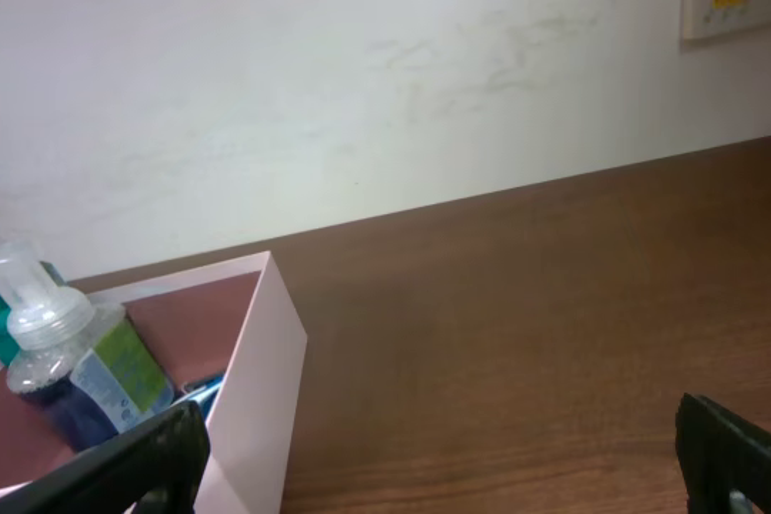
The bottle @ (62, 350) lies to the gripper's left.
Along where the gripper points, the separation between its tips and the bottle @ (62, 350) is 16cm.
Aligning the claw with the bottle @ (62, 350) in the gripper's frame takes 23cm left and 10cm down.
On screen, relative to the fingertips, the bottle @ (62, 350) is higher.
